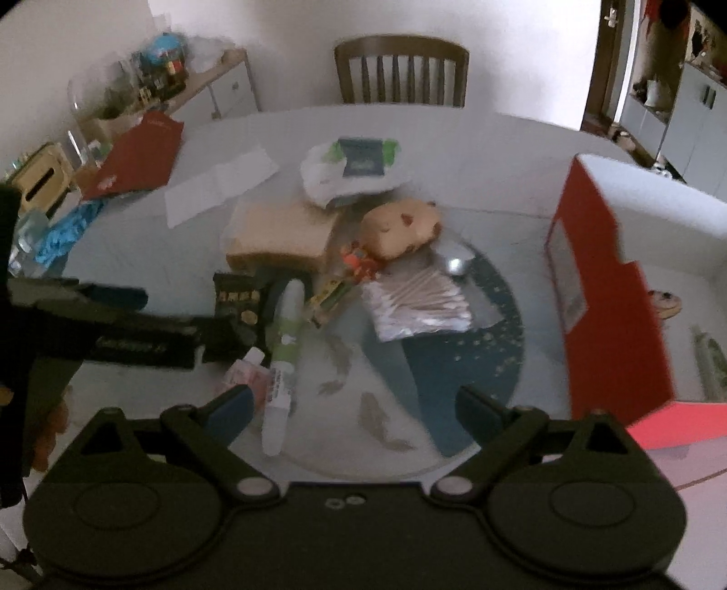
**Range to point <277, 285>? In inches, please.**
About 11.6 in.

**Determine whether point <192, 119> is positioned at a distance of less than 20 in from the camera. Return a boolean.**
false

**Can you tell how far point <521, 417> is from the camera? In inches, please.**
3.3 in from the camera.

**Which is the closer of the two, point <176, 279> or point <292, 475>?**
Point <292, 475> is the nearer one.

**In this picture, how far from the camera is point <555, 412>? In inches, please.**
It's about 8.2 in away.

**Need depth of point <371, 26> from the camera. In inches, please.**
The camera is 33.1 in from point <371, 26>.

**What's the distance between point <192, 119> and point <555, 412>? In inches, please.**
The distance is about 39.7 in.

